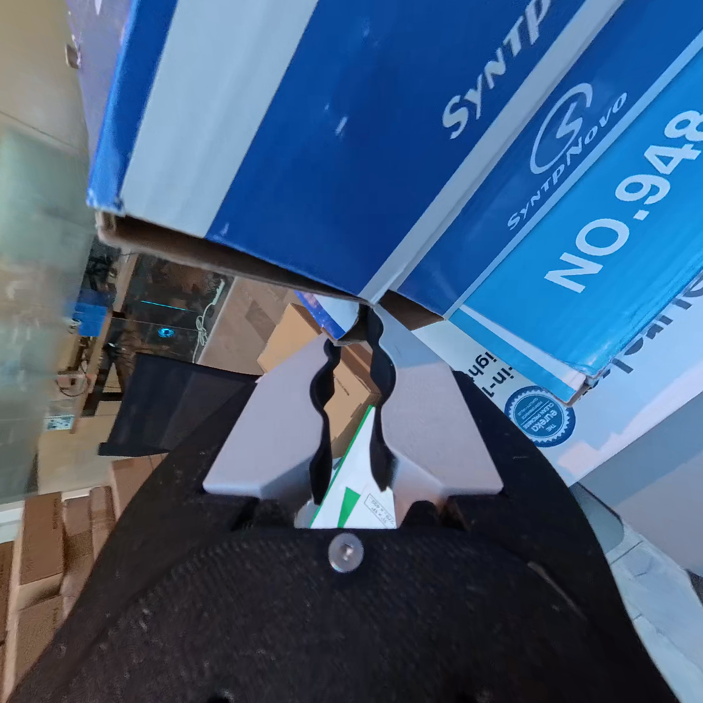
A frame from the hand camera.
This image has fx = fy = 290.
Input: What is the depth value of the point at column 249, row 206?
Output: ~58mm
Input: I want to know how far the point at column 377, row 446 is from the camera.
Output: ~77mm
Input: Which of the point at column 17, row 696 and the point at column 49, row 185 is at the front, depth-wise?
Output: the point at column 17, row 696
